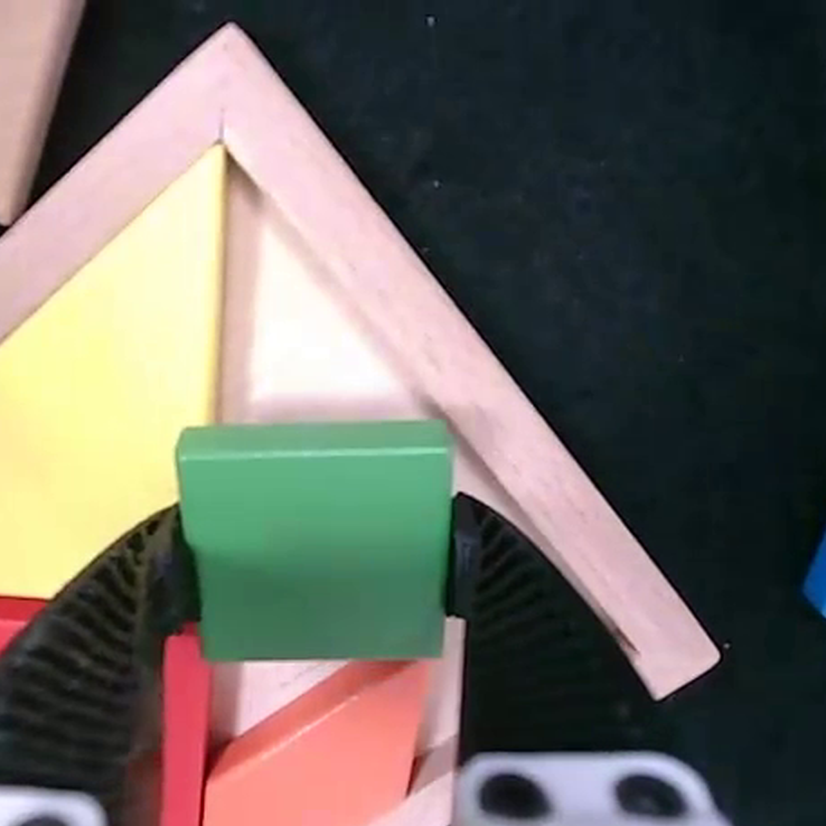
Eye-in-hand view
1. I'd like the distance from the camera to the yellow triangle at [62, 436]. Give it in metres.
Estimated at 0.123 m.
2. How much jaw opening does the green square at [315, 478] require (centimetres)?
Around 4.1 cm, I'd say.
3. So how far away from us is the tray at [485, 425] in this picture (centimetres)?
12.4 cm from the camera.
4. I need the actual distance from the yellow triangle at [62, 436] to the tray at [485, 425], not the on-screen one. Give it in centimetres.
Just about 6.4 cm.
